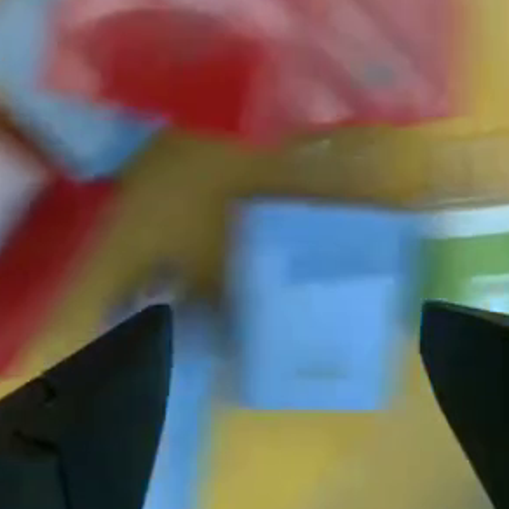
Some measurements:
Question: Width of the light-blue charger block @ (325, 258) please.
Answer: 4.4 centimetres

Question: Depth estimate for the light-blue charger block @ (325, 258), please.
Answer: 14.0 centimetres

